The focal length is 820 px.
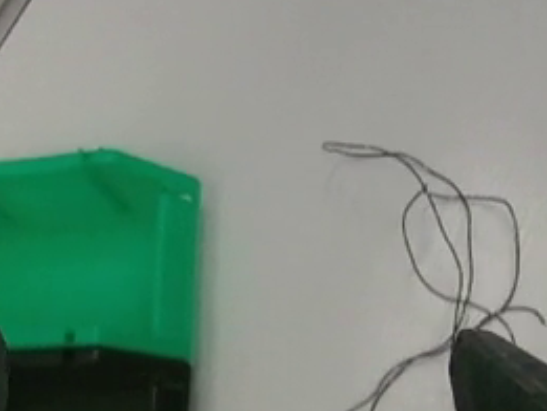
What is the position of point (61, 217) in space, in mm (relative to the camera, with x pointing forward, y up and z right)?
(560, -8, -145)

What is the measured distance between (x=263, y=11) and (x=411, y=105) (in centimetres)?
13.7

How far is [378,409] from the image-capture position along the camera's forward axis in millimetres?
484

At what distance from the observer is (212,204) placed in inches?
22.02

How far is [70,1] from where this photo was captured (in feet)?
2.15

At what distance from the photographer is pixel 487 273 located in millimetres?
502

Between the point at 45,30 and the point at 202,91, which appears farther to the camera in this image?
the point at 45,30

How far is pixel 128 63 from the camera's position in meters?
0.62

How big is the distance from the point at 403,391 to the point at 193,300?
0.480 ft

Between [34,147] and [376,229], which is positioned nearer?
[376,229]

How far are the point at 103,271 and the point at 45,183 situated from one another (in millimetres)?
73

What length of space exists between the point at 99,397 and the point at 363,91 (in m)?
0.27

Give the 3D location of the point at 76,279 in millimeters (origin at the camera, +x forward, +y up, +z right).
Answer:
(554, -51, -134)

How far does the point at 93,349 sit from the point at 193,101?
213mm

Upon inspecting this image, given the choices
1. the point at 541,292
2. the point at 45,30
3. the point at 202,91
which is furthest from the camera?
the point at 45,30

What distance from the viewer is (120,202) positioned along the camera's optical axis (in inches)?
21.29

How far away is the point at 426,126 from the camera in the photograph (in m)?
0.55

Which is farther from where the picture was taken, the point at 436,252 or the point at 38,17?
the point at 38,17

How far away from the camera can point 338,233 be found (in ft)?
1.75

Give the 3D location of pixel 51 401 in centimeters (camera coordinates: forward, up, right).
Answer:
(51.7, -12.6, -14.3)

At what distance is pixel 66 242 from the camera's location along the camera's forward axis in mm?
566

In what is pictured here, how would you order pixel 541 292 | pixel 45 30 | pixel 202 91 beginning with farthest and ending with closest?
pixel 45 30
pixel 202 91
pixel 541 292

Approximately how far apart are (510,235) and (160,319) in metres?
0.22
